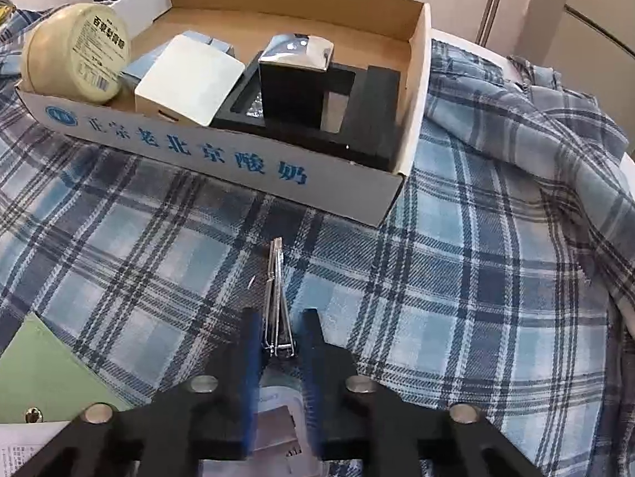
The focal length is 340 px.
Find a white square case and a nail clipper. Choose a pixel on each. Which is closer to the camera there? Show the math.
White square case: at (190, 80), depth ≈ 16.2 cm
Nail clipper: at (276, 292), depth ≈ 13.3 cm
Comparison: 13.3 < 16.2
Answer: nail clipper
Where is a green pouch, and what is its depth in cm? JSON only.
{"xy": [37, 377], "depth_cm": 11.2}
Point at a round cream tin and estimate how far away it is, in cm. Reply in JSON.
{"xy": [76, 52], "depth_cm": 15.0}
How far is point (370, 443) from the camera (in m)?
0.061
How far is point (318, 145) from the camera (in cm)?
14.8
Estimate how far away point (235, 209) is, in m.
0.158
